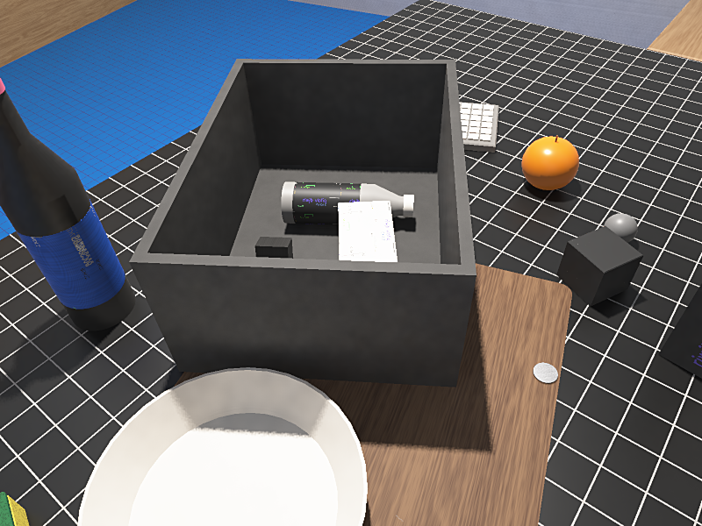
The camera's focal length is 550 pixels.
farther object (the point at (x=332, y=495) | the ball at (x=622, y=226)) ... ball at (x=622, y=226)
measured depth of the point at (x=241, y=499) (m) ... 0.50
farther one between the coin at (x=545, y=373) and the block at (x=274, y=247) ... block
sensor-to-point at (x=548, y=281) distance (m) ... 0.67
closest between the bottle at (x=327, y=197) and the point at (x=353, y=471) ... point at (x=353, y=471)
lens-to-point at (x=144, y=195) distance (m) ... 0.83
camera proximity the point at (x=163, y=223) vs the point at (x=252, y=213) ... point at (x=163, y=223)
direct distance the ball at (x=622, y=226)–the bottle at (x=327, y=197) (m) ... 0.38
